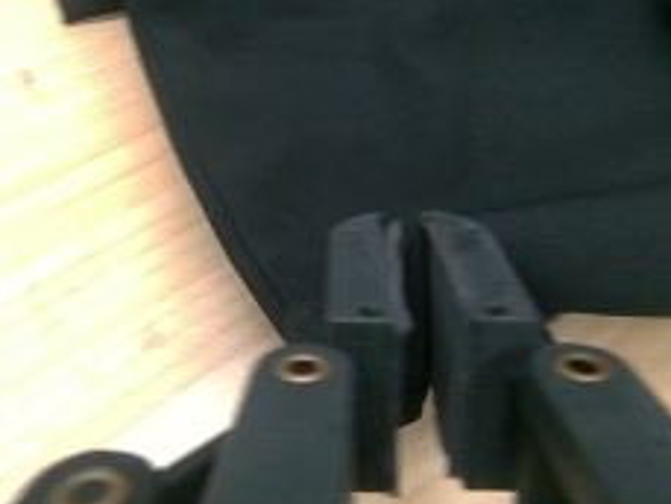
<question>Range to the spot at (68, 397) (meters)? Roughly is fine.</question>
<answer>0.15 m from the camera.</answer>
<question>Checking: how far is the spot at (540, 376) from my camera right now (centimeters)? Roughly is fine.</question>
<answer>It's about 7 cm away.</answer>
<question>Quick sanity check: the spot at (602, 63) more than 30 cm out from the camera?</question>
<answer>No</answer>
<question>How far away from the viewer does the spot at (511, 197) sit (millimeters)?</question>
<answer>Around 164 mm.</answer>
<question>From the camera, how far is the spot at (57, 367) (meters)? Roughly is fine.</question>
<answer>Close to 0.15 m.</answer>
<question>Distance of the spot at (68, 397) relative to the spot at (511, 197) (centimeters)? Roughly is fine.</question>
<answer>Close to 12 cm.</answer>
